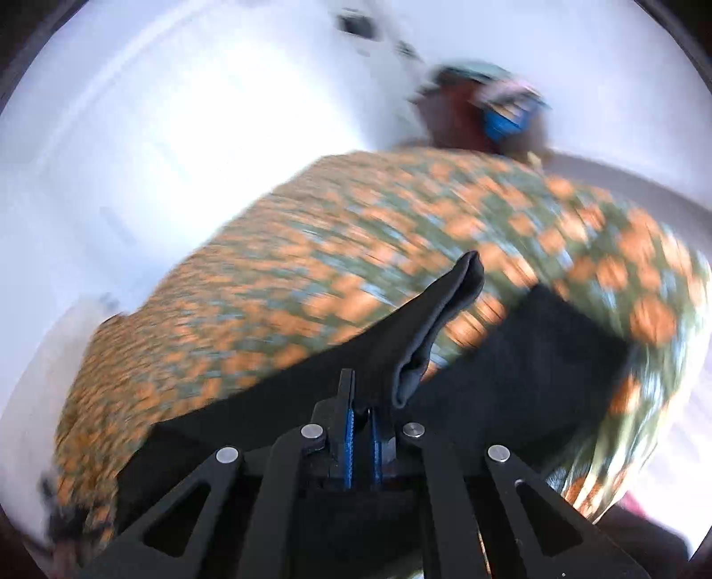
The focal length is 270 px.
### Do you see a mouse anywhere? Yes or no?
no

